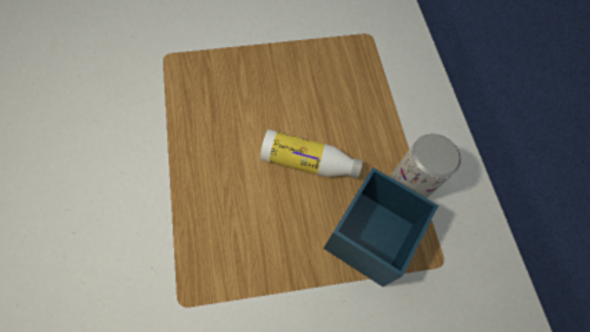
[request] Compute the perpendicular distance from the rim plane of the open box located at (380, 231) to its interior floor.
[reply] 8.8 centimetres
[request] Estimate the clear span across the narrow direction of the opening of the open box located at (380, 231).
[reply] 9.1 centimetres
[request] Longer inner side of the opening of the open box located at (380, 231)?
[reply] 10.2 centimetres
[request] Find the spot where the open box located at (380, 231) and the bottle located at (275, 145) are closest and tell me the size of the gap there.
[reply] 1.2 centimetres
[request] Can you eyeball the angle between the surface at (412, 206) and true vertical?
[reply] 0°
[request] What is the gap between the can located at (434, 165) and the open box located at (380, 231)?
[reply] 1.8 centimetres
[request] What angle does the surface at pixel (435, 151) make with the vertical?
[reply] 90°
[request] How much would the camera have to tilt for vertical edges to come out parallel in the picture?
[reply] 66°
